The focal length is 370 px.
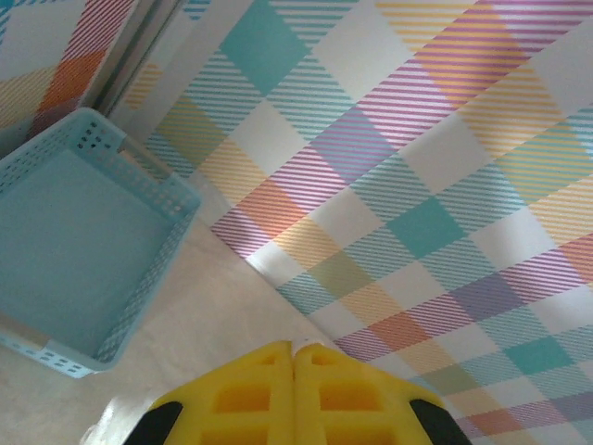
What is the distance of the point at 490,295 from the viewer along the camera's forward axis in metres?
0.60

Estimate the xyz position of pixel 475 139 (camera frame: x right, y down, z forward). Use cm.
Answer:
(23.6, -10.8, 46.3)

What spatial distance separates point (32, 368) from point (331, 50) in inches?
19.24

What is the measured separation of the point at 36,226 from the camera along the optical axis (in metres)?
0.44

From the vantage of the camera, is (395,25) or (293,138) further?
(293,138)

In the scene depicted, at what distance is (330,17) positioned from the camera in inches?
16.59

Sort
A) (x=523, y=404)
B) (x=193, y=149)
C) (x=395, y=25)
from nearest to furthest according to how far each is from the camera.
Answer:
1. (x=395, y=25)
2. (x=193, y=149)
3. (x=523, y=404)

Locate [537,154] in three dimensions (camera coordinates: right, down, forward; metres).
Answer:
(0.312, -0.088, 0.455)

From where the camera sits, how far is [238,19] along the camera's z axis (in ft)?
1.46

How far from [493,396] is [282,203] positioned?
1.981ft

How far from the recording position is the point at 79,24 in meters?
0.37

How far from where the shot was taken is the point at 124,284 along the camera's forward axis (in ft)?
1.60

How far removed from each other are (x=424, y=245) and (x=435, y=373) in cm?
33.5

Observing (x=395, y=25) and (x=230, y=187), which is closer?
(x=395, y=25)

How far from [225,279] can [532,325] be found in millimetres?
530

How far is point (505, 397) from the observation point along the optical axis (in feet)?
2.43

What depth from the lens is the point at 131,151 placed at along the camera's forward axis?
521 mm
